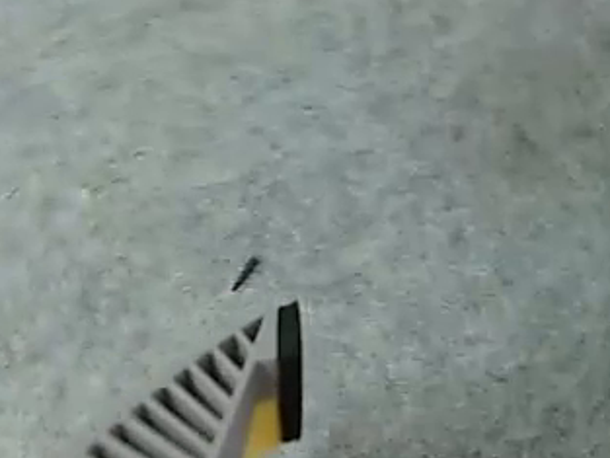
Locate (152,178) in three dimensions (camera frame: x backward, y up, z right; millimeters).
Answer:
(-289, 17, -49)

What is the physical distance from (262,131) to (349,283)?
0.188ft

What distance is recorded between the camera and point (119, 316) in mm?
285

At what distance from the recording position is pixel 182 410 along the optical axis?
0.111 meters

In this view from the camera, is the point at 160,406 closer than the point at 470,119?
Yes

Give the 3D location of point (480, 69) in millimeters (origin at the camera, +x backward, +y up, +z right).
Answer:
(-290, 53, 58)

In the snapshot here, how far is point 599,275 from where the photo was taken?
28.1 cm

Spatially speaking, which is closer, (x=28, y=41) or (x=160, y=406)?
(x=160, y=406)

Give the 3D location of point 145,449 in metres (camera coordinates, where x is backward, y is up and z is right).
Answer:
(-0.103, -0.025, -0.018)

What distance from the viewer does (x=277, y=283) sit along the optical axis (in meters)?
0.284

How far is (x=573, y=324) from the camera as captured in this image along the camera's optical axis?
28.0cm

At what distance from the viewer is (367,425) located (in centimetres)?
27.8

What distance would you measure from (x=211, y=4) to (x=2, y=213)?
9.6cm

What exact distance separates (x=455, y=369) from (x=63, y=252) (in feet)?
0.427

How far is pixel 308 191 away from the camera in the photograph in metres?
0.287

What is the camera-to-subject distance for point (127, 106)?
0.293m

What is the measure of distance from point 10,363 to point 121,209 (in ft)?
0.193

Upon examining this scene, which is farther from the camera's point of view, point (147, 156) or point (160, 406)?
point (147, 156)

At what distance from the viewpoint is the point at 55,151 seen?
0.957ft

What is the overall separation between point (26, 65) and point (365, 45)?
11.3cm

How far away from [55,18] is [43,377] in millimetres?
117
